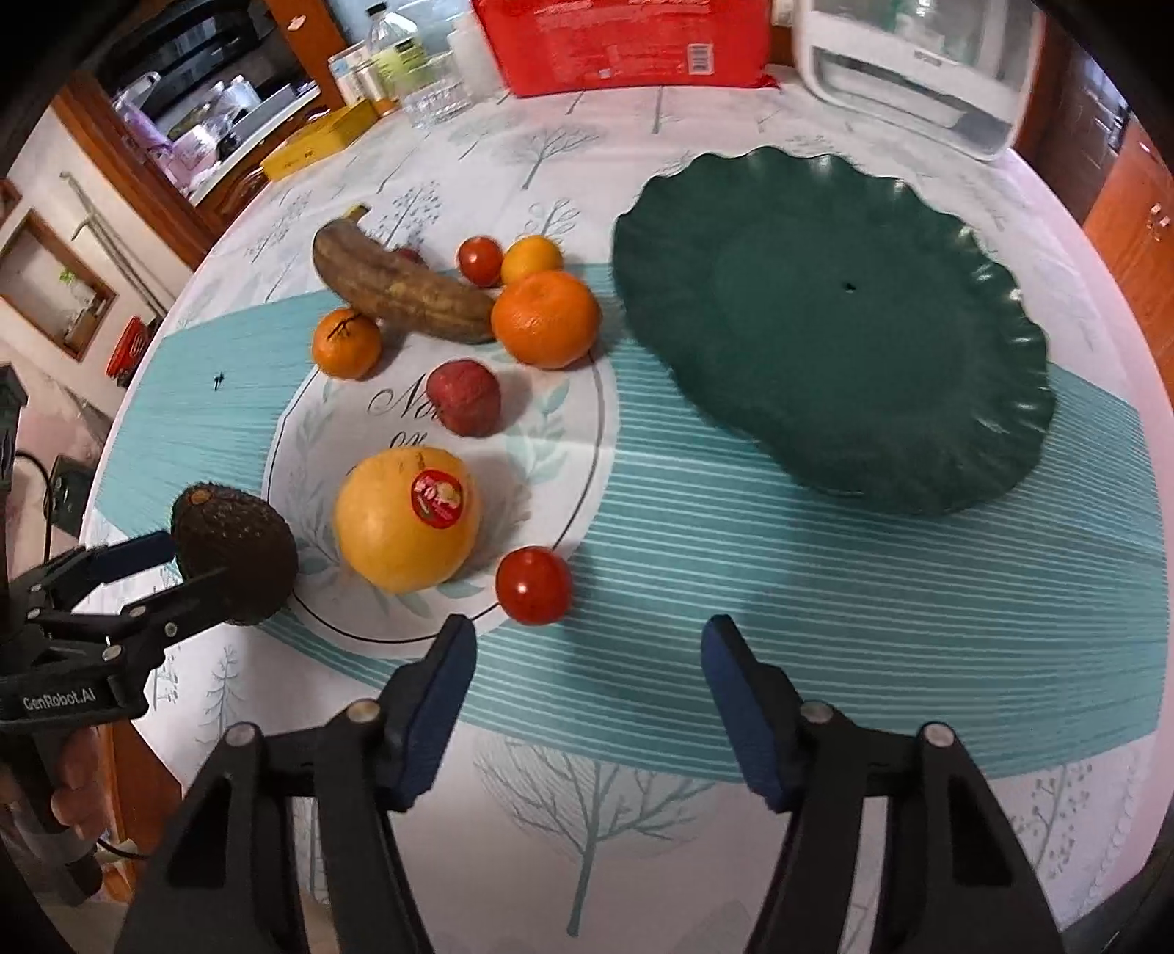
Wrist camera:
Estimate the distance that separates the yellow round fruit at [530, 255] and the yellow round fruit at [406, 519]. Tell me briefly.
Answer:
142 millimetres or so.
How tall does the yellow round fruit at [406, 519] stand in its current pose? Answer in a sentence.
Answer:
I'd say 48 millimetres.
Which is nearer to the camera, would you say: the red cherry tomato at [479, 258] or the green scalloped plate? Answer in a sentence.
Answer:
Pretty sure it's the green scalloped plate.
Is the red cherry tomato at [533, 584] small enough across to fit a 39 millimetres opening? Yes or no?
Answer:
Yes
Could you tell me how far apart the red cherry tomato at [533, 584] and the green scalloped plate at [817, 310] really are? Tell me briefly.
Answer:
Estimated: 175 millimetres.
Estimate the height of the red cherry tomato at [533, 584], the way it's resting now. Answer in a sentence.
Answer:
It stands 23 millimetres high.
